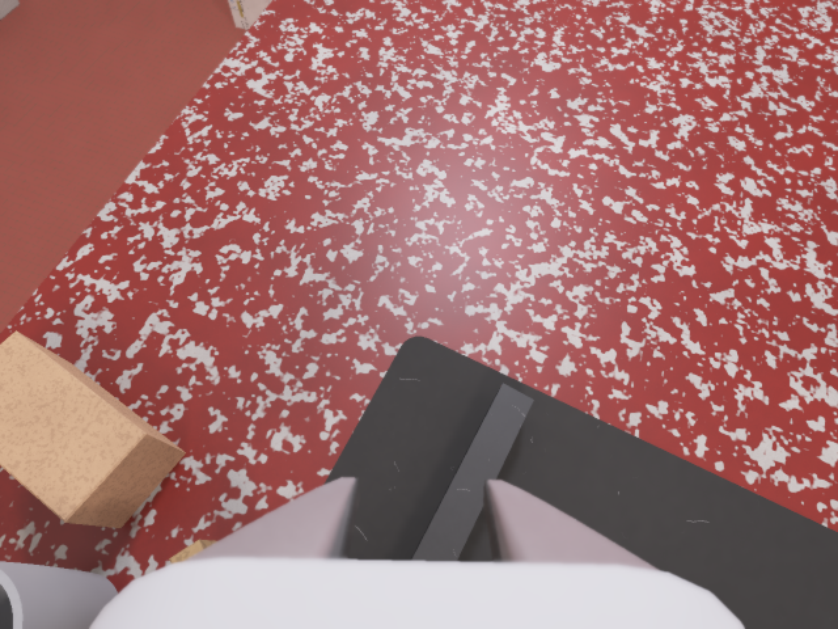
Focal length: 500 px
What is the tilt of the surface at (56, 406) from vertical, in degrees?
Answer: 90
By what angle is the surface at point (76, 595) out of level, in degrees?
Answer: 85
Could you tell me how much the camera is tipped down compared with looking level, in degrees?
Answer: 64
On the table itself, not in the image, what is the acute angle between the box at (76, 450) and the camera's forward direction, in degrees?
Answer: 61
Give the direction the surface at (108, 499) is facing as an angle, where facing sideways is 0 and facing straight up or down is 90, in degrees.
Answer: 0
